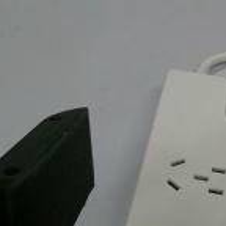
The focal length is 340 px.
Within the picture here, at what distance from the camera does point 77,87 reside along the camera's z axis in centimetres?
26.8

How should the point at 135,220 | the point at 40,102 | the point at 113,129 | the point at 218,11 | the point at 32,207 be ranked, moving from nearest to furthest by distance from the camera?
the point at 32,207 → the point at 135,220 → the point at 113,129 → the point at 40,102 → the point at 218,11

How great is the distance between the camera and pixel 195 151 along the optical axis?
0.19 m

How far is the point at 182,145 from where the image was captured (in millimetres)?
197

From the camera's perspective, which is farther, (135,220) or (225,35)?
(225,35)

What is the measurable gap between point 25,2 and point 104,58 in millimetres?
104

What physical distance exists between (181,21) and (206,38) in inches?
1.17

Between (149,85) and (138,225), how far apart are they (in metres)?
0.12

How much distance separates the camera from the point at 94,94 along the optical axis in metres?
0.26

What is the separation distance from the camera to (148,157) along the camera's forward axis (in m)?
0.20

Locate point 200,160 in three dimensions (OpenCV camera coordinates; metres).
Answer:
(0.050, 0.027, 0.189)

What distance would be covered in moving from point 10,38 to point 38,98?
71 millimetres

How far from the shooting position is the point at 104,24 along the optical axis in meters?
0.30

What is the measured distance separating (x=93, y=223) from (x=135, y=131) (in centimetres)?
6.7

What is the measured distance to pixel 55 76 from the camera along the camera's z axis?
10.91 inches

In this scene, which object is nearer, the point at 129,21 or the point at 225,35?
the point at 225,35

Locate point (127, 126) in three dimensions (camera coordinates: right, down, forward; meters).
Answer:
(0.011, 0.009, 0.241)

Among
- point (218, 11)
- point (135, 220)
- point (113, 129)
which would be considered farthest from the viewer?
point (218, 11)

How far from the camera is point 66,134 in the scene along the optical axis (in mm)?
93

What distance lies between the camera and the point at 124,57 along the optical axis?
28.0cm

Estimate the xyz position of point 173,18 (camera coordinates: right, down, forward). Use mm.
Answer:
(54, -84, 300)

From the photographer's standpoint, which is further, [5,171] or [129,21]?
[129,21]

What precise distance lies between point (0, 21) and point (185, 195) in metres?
0.23
